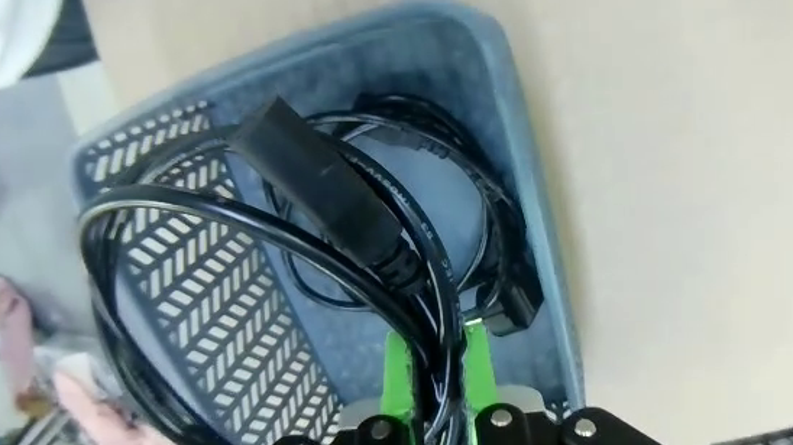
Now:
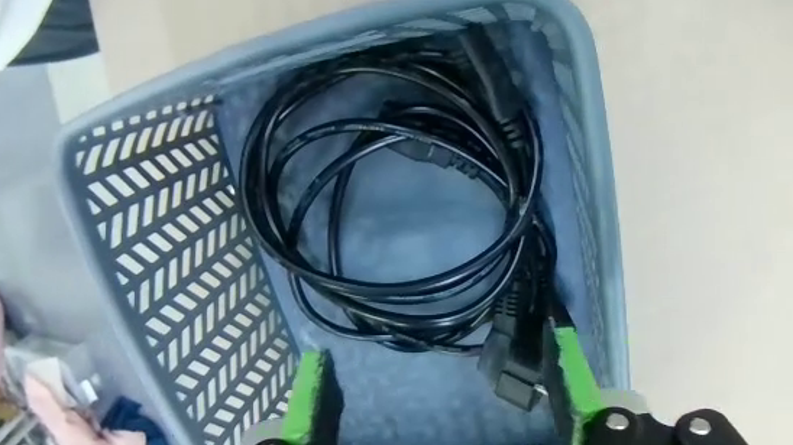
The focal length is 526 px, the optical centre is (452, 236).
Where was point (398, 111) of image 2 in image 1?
[370, 102]
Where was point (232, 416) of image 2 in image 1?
[240, 387]
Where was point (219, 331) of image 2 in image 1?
[224, 311]
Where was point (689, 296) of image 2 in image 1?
[656, 260]
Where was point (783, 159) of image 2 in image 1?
[738, 126]
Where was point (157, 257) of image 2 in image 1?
[164, 249]
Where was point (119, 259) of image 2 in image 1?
[131, 252]
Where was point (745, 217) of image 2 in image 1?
[705, 183]
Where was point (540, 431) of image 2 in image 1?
hidden
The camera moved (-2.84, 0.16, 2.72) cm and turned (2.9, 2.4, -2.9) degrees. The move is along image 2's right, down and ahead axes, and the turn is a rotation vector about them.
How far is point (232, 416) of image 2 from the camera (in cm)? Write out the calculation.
In image 1: (240, 387)
Lens distortion: too large to triangulate
Estimated depth ≈ 28.3 cm
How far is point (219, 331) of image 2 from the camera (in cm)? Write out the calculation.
In image 1: (224, 311)
Lens distortion: too large to triangulate
Estimated depth ≈ 28.6 cm
